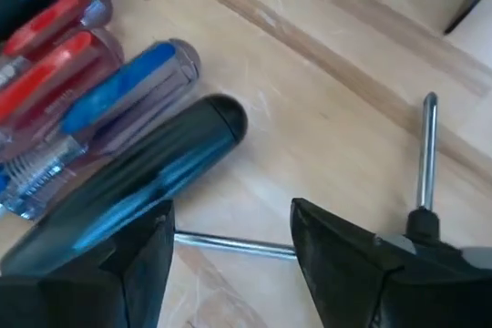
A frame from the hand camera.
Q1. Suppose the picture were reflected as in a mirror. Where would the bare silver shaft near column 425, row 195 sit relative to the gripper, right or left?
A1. left

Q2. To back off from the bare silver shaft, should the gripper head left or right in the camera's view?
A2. left

